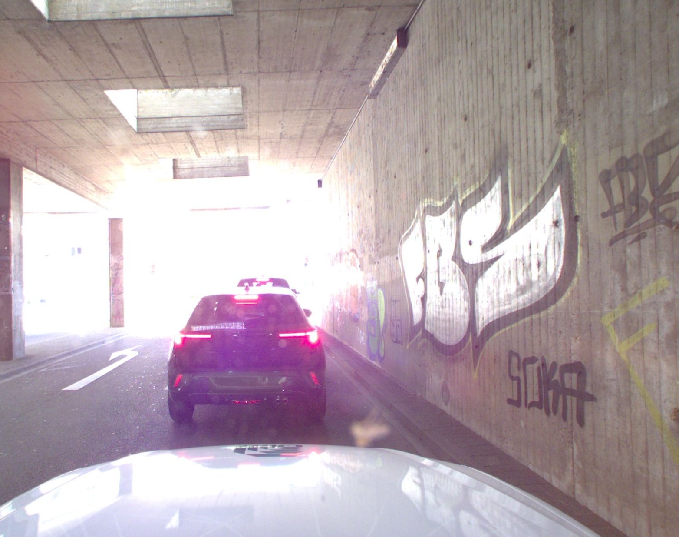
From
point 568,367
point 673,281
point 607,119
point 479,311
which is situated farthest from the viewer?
point 479,311

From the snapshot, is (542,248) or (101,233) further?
(101,233)

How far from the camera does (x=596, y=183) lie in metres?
2.90

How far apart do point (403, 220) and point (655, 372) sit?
403 cm

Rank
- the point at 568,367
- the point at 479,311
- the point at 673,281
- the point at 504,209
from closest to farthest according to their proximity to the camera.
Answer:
1. the point at 673,281
2. the point at 568,367
3. the point at 504,209
4. the point at 479,311

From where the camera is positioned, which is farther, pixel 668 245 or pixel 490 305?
pixel 490 305

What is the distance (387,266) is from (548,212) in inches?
150

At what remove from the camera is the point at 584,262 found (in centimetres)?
298

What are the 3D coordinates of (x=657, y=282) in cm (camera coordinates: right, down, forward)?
(160, 8, 253)

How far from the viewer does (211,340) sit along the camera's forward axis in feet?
14.0

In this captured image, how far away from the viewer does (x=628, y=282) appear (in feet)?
8.79

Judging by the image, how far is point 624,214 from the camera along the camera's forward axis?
2.73 metres

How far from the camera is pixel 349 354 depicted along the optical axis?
8.79 m

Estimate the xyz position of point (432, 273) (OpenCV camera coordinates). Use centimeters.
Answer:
(104, 8, 533)

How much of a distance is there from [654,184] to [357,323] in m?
6.78

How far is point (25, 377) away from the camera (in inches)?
248

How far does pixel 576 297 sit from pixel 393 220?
3804 millimetres

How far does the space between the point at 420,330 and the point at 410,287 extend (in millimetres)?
610

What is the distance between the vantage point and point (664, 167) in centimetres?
249

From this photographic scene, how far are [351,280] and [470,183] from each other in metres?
5.52

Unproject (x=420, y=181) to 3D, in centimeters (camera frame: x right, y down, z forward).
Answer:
(95, -106, 563)

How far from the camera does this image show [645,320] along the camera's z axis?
257 cm

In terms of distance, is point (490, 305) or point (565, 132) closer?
point (565, 132)
